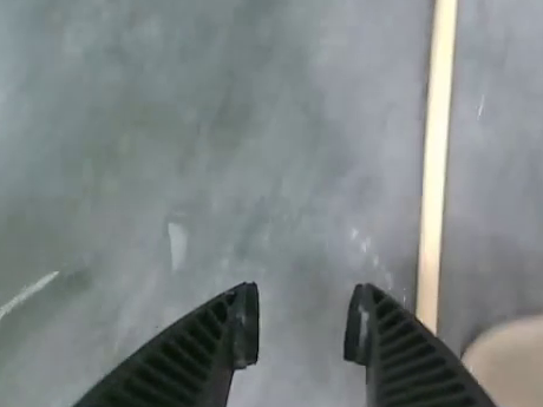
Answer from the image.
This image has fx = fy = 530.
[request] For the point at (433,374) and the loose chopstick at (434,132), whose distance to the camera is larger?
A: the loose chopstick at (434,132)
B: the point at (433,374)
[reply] A
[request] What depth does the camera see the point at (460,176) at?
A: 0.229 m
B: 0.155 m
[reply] B
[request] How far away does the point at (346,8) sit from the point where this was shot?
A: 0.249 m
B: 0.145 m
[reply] B
